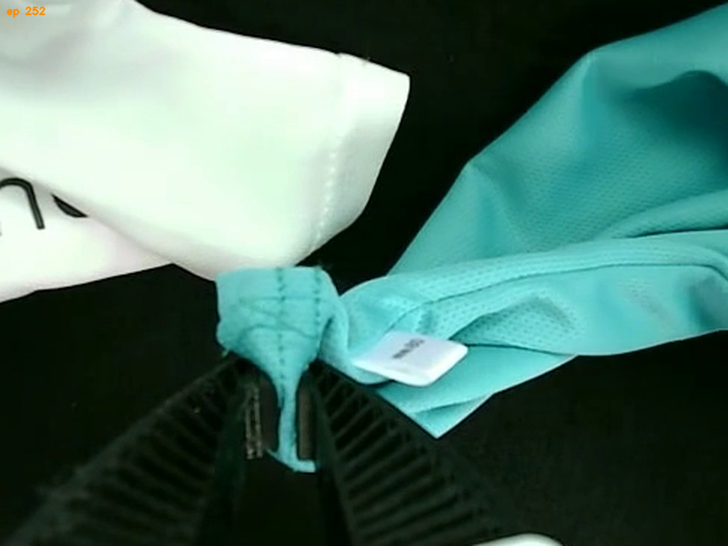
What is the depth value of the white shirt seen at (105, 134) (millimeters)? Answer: 160 mm
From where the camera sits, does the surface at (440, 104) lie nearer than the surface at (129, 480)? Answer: No
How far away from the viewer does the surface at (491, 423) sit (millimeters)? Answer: 201 mm
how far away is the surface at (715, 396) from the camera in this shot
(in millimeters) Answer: 195 mm
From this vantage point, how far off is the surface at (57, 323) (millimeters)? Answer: 197 mm
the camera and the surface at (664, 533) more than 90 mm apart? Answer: Yes
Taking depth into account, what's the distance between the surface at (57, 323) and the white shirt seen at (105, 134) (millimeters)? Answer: 66 mm
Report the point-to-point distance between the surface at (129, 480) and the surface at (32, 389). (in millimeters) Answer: 132 mm
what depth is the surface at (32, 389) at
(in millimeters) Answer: 203 mm
